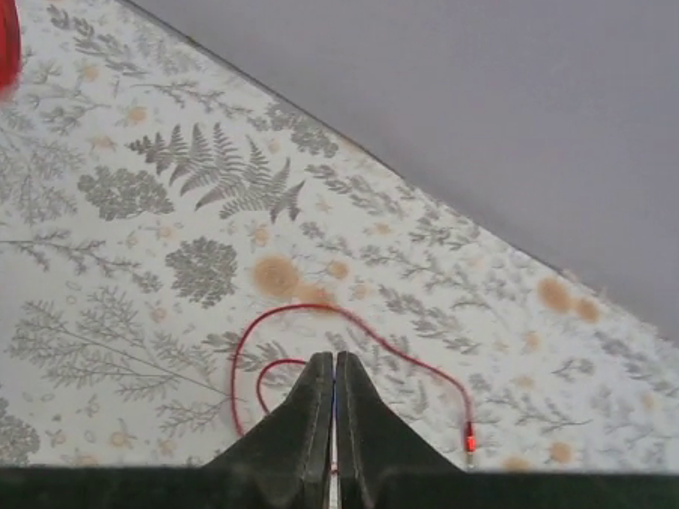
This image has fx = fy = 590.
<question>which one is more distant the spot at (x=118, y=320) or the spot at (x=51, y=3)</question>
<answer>spot at (x=51, y=3)</answer>
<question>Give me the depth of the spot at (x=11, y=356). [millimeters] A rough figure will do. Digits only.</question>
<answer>391</answer>
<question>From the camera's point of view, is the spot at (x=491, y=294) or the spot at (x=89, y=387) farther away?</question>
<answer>spot at (x=491, y=294)</answer>
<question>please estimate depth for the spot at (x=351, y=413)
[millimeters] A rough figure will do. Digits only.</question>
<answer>100</answer>
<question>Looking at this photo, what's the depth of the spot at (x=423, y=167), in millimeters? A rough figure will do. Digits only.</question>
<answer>616</answer>
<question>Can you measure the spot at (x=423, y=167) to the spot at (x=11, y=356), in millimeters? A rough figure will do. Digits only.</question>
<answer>412</answer>
